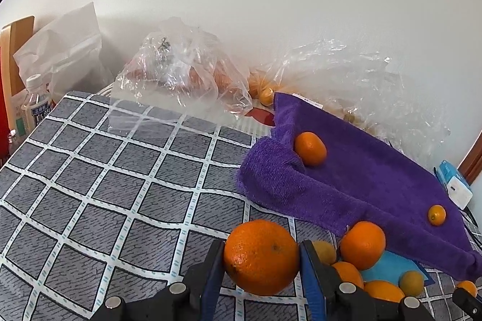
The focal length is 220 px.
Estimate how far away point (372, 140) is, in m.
0.34
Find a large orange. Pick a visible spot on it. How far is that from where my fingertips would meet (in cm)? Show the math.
Where the fingertips would meet: pixel (261, 247), depth ≈ 13.1 cm
Large orange: pixel (260, 254), depth ≈ 9.8 cm
Forward = object depth - fingertip depth = 9.8 - 13.1 = -3.3 cm
Right of the fingertips ≈ 0.0 cm
Down from the fingertips ≈ -0.5 cm
Total distance = √(forward² + right² + down²) = √((-3.3)² + 0.0² + (-0.5)²) = 3.3 cm
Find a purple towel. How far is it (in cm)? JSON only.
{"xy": [364, 181], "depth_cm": 28.4}
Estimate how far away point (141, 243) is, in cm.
12.8
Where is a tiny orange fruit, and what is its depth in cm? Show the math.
Pixel: (310, 148)
Opposite edges: (300, 133), (320, 163)
Size in the image = √((320 - 300)² + (163 - 133)²) = 36 px
True size ≈ 4.1 cm
Distance = focal length × true size / size in the image = 220 × 4.1 / 36 = 25.1 cm
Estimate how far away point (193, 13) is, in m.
0.33
